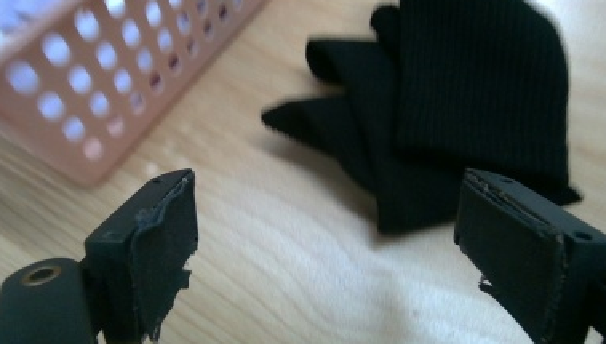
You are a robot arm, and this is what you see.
Give the 3D distance separating the spot at pixel column 223, row 167 and the spot at pixel column 402, row 312.
about 10.7 centimeters
I need to know: is the black cloth at column 469, row 79 over 40 centimeters from the camera? Answer yes or no.
no
Next: depth of the spot at pixel column 187, row 92 minus depth of the spot at pixel column 355, row 338.
about 6.4 centimeters
Determine whether the spot at pixel column 539, row 21 is located at a distance greater than 30 centimeters from the camera. Answer yes or no.
no
Depth check: is the spot at pixel column 590, row 228 in front of the spot at pixel column 402, row 312 from the camera's point of view? Answer yes or no.
yes
Check whether the distance from the camera to the spot at pixel column 223, row 167 is below 9 centimeters. Answer yes or no.
no
